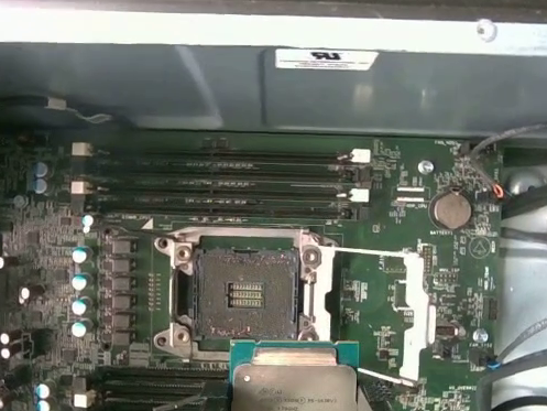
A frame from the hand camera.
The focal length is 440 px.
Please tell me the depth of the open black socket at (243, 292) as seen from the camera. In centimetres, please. 24.3 cm.
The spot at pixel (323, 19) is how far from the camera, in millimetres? 97 mm.
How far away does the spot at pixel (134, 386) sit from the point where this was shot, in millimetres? 242 mm.
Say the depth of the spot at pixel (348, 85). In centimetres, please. 16.4 cm.
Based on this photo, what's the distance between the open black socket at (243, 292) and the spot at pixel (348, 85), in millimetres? 130 mm.
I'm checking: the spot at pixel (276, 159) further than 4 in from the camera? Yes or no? Yes.
